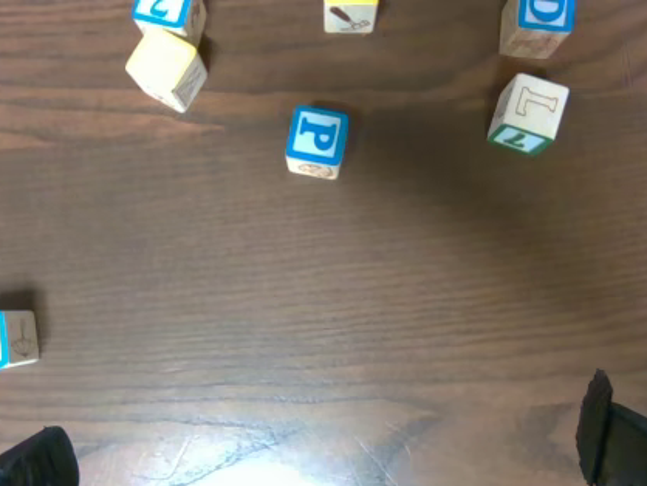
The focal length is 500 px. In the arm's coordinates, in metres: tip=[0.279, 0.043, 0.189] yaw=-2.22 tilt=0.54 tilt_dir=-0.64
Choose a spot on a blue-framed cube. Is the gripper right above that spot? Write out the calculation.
Blue-framed cube: pixel (318, 130)
Where the gripper would land: (321, 375)
Offset right in the picture ≈ -0.004 m
Offset up in the picture ≈ 0.134 m
Picture right, in the arm's axes = (cos(yaw), sin(yaw)) = (cos(-2.22), sin(-2.22)) = (-0.605, -0.797)
Picture up, in the arm's axes = (-sin(yaw), cos(yaw)) = (0.797, -0.605)
Move = offset right × picture right + offset up × picture up = -0.004 × (-0.605, -0.797) + 0.134 × (0.797, -0.605) = (0.109, -0.078) m
New position = tip + move = (0.279, 0.043) + (0.109, -0.078) = (0.388, -0.035) m
Distance to move = √(0.109² + (-0.078)²) = 0.134 m
Lined up (within 0.02 m)? 0.134 ≥ 0.02, so no
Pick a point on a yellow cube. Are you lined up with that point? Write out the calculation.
Yellow cube: pixel (166, 68)
Where the gripper would land: (321, 375)
Offset right in the picture ≈ -0.088 m
Offset up in the picture ≈ 0.168 m
Picture right, in the arm's axes = (cos(yaw), sin(yaw)) = (cos(-2.22), sin(-2.22)) = (-0.605, -0.797)
Picture up, in the arm's axes = (-sin(yaw), cos(yaw)) = (0.797, -0.605)
Move = offset right × picture right + offset up × picture up = -0.088 × (-0.605, -0.797) + 0.168 × (0.797, -0.605) = (0.187, -0.032) m
New position = tip + move = (0.279, 0.043) + (0.187, -0.032) = (0.466, 0.011) m
Distance to move = √(0.187² + (-0.032)²) = 0.190 m
Lined up (within 0.02 m)? 0.190 ≥ 0.02, so no
